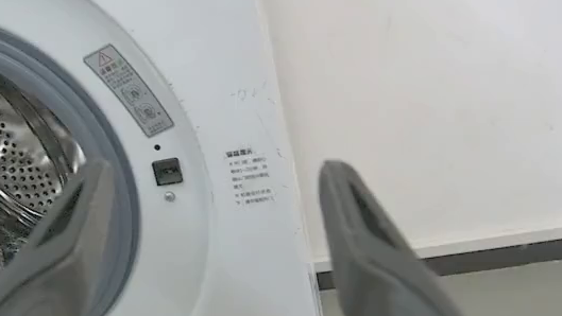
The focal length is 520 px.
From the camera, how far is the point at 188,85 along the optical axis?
379 mm

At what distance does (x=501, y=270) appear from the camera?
1021 millimetres

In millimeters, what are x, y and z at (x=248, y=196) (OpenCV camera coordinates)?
(-27, 30, 411)

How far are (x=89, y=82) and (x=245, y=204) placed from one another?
0.157 metres

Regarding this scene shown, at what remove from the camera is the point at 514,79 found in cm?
90.2

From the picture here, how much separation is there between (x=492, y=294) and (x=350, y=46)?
50.3cm

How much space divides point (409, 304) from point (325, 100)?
0.838m

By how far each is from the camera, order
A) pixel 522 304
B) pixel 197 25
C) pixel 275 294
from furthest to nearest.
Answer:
pixel 522 304 → pixel 275 294 → pixel 197 25

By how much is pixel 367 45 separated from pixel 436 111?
165 mm

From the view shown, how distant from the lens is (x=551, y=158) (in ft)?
3.122

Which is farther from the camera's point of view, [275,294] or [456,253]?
[456,253]

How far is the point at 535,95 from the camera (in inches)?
35.92

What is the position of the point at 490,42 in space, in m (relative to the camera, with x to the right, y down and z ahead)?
(0.332, -0.186, 0.881)

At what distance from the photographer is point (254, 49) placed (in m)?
0.370

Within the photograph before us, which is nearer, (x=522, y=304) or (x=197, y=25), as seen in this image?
(x=197, y=25)

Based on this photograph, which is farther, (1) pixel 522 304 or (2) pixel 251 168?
(1) pixel 522 304

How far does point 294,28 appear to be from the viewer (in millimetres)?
863

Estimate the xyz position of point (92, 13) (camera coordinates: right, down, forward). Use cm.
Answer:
(-14.1, -11.0, 37.4)

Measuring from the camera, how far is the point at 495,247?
1005 millimetres

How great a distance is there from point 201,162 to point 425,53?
0.581 meters

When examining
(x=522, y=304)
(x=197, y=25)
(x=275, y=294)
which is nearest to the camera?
(x=197, y=25)

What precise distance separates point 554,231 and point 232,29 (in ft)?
2.775

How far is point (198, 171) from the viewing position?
1.376 ft
